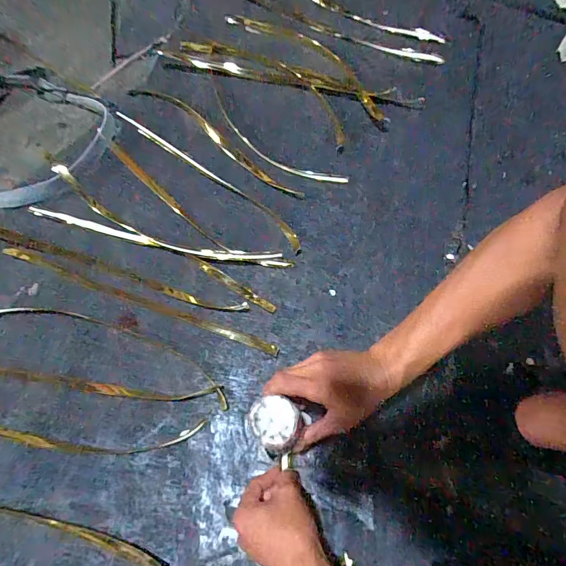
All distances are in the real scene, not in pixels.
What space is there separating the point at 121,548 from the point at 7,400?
0.840 ft

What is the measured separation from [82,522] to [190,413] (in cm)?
17.3

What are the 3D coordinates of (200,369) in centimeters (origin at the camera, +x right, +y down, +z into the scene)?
(-12.1, 12.7, 54.4)

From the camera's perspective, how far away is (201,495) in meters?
0.465

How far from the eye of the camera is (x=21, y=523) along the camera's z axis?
0.451 m

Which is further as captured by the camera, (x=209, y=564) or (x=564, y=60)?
(x=564, y=60)

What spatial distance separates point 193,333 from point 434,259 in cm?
41.0

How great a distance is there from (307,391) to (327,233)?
12.59 inches

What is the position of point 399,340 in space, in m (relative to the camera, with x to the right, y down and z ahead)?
(0.130, 0.064, 0.415)

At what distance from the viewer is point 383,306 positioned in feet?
1.937

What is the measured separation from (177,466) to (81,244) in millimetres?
395

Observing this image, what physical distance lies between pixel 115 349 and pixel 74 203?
0.954 ft

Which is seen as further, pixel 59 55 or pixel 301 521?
pixel 59 55

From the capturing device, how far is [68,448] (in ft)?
1.611

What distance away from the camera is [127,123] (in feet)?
2.388

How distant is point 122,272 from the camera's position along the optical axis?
61.5cm

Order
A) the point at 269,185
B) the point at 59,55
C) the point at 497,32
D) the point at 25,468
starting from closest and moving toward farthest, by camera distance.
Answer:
the point at 25,468 < the point at 269,185 < the point at 497,32 < the point at 59,55

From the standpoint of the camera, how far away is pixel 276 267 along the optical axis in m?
0.608

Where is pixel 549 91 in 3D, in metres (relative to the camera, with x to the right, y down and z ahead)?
(0.518, -0.372, 0.723)

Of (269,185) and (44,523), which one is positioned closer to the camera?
(44,523)

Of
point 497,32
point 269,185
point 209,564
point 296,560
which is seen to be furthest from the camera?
point 497,32

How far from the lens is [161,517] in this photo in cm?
45.6

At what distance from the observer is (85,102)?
76.6 centimetres
